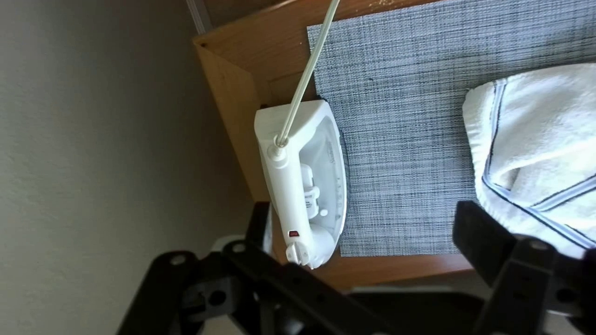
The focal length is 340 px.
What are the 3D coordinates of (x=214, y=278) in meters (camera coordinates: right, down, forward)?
(-0.028, 0.035, 0.110)

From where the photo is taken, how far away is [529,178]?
0.419 meters

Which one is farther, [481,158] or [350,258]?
[350,258]

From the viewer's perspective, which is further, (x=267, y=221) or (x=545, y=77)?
(x=545, y=77)

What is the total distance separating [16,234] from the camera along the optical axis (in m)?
0.443

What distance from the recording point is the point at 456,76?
410mm

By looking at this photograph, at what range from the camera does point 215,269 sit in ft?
0.364

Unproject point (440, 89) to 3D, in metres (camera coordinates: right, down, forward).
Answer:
(0.171, -0.099, 0.418)

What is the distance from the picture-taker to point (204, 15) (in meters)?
1.012

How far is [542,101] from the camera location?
39.2cm

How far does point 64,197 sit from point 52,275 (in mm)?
112

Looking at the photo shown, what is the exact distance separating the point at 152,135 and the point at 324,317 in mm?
737

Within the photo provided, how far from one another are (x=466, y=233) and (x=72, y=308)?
1.842ft

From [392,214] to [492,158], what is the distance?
14.8 centimetres

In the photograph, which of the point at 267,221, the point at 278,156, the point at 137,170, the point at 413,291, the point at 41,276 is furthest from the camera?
the point at 137,170

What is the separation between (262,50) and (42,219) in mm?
384

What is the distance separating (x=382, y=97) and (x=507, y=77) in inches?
5.52

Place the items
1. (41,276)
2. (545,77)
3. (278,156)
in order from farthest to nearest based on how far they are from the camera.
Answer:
(41,276)
(545,77)
(278,156)

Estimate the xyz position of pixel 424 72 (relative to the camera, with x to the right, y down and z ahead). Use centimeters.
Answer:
(14.9, -11.8, 41.5)

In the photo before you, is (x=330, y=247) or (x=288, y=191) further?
(x=330, y=247)

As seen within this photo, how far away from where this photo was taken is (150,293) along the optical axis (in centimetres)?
9.2

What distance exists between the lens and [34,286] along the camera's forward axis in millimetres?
453

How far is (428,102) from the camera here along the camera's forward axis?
42.7 cm
